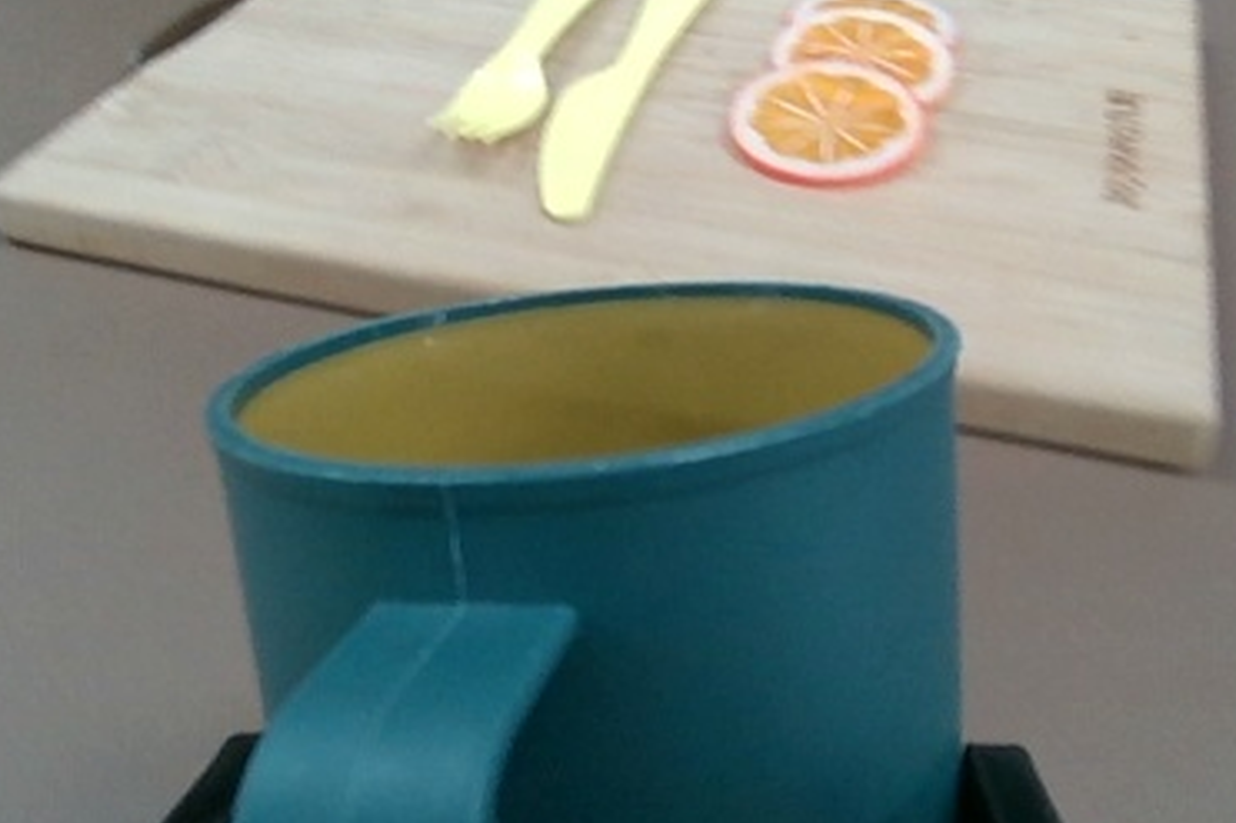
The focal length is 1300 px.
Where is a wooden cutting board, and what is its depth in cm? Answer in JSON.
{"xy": [268, 161], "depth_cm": 37.0}
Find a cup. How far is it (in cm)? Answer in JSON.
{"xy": [591, 814], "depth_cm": 11.1}
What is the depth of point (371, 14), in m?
0.445
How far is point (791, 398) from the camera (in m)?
0.162
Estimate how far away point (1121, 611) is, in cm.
26.9
